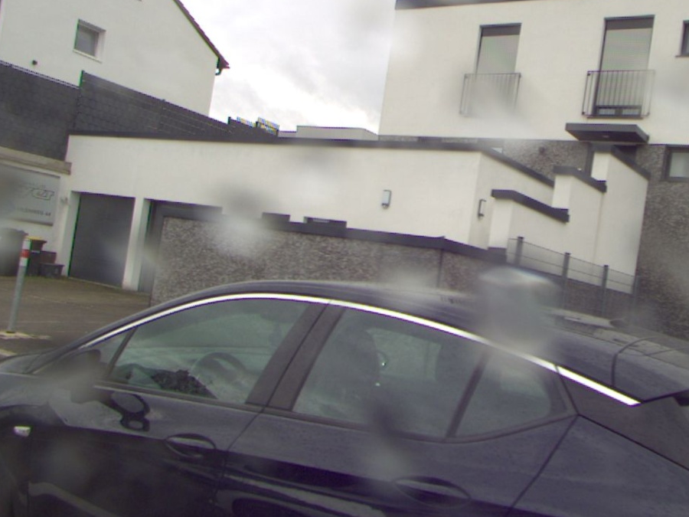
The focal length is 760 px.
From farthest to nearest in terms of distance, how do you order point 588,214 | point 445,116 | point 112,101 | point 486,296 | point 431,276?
point 112,101 → point 445,116 → point 588,214 → point 486,296 → point 431,276

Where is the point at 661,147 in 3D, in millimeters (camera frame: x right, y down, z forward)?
(6905, -2346, 15800)

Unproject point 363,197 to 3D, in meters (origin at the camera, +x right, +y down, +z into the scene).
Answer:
(0.40, -1.10, 14.43)

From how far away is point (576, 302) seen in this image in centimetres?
1322

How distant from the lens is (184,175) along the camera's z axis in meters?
17.6

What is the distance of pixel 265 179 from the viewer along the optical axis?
52.6ft

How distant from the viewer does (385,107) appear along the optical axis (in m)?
20.6

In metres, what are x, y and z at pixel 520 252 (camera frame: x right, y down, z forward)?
(2.65, -0.09, 11.07)

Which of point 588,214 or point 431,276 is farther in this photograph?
point 588,214

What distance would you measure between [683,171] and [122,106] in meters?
14.7

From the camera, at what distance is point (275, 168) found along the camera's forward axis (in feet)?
52.1

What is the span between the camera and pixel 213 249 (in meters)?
12.2

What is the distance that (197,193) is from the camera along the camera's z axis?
17.2 meters

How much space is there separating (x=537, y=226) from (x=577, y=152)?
6061 millimetres

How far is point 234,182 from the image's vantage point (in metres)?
16.6

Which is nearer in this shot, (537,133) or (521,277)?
(521,277)

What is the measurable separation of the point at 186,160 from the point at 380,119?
18.4 ft

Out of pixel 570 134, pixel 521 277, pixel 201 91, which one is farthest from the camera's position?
pixel 201 91

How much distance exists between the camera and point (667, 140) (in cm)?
1573

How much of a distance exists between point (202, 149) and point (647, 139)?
9772 mm

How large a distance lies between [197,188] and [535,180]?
748 cm

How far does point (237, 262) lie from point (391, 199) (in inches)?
133

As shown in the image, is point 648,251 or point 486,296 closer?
point 486,296
